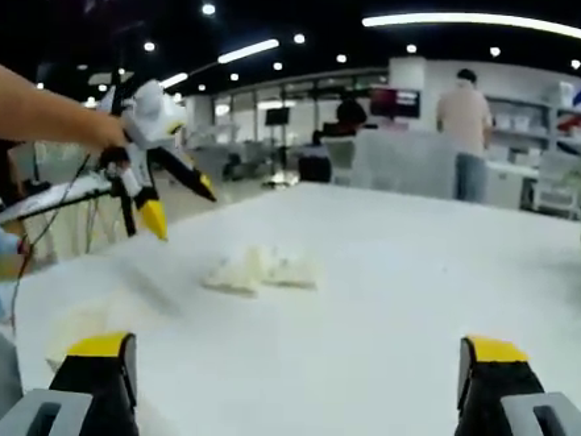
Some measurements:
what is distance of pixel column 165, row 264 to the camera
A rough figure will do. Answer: about 51cm
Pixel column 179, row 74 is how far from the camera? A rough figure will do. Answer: about 510cm
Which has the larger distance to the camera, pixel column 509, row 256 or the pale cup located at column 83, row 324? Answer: pixel column 509, row 256
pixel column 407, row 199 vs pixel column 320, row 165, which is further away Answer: pixel column 320, row 165
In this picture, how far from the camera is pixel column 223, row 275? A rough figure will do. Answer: about 41cm
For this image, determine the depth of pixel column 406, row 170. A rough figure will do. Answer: about 106cm
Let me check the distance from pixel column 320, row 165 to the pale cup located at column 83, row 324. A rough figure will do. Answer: about 451cm
